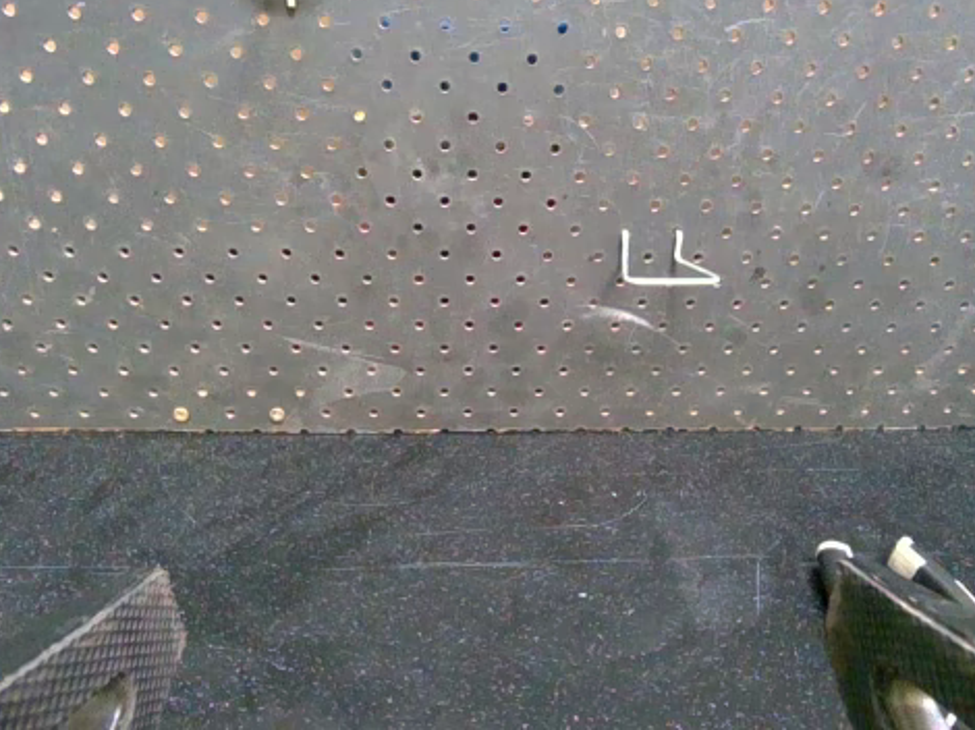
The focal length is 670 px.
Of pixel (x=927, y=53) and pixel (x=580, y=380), pixel (x=927, y=53) is higher.
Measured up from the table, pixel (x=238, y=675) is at 0.0 centimetres.
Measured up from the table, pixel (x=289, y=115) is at 17.3 centimetres.
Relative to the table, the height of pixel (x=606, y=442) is 0.0 centimetres.
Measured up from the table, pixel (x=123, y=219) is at 12.3 centimetres.
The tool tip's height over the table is 15.4 centimetres.
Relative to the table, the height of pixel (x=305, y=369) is 4.1 centimetres.
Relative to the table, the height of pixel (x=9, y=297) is 8.3 centimetres.
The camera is 23.4 centimetres above the table.
